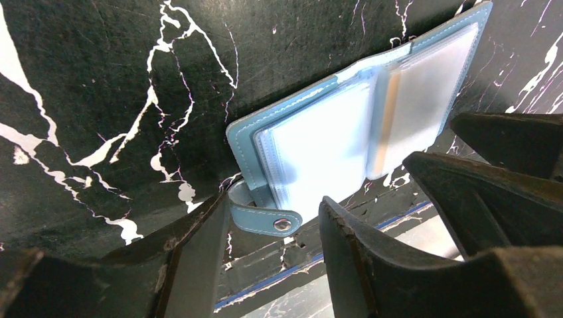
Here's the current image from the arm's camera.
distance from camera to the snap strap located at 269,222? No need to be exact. It's 16 centimetres away.
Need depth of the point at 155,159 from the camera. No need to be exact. Its depth is about 12 centimetres.
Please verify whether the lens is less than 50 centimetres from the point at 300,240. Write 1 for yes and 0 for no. 1
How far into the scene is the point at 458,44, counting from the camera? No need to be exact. It's about 15 centimetres away.
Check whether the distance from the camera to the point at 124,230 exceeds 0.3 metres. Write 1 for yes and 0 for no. 0
